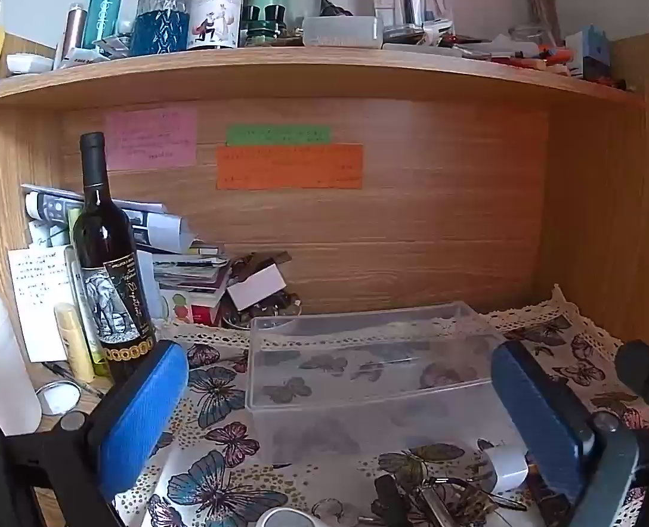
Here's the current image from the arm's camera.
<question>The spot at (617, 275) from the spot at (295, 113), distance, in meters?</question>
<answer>0.483 meters</answer>
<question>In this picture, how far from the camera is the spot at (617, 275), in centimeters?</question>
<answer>36.6 centimeters</answer>
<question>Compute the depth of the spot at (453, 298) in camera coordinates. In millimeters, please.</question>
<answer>569 millimeters</answer>
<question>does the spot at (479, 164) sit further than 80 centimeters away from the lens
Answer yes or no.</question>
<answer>No</answer>
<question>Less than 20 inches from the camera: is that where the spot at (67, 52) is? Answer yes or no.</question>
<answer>Yes</answer>
